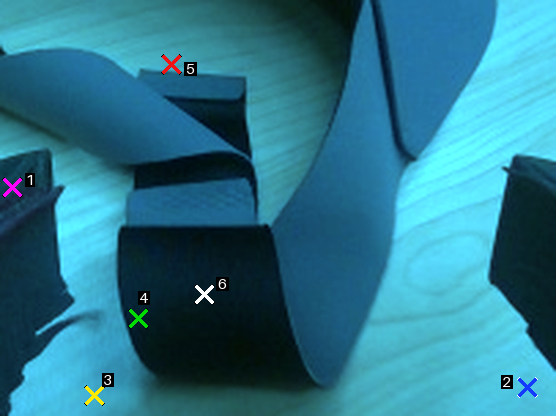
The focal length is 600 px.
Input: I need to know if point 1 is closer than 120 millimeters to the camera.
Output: yes
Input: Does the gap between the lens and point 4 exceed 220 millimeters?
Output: no
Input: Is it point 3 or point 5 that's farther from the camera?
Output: point 5
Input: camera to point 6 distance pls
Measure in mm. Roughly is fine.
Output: 114
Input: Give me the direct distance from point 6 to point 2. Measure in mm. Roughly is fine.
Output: 72
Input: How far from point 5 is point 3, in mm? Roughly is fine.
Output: 101
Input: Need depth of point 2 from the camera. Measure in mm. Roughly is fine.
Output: 132
